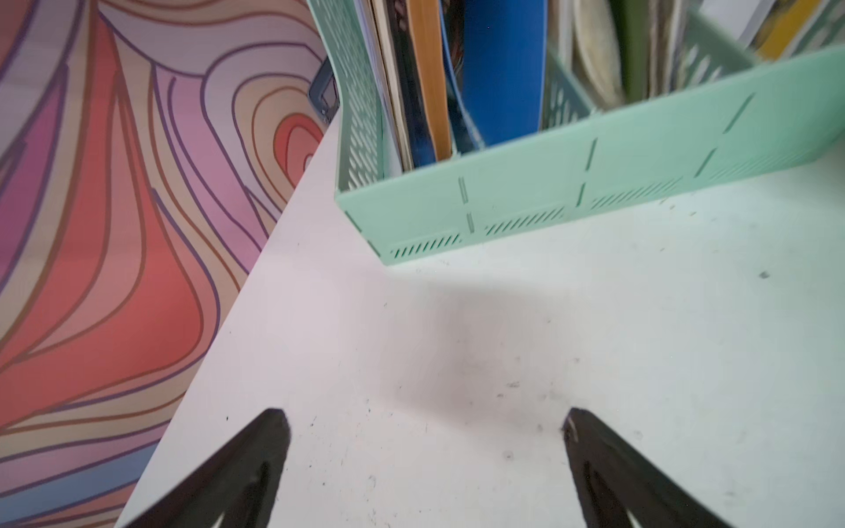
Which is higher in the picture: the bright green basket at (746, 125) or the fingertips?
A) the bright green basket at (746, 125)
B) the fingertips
A

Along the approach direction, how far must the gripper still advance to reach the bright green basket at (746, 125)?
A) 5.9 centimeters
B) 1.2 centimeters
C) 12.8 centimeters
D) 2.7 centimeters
C

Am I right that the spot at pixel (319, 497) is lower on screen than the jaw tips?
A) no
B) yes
B

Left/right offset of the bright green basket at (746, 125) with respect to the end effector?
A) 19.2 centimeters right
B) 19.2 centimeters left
A

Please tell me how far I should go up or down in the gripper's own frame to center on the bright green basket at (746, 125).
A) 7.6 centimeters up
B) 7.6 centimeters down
A

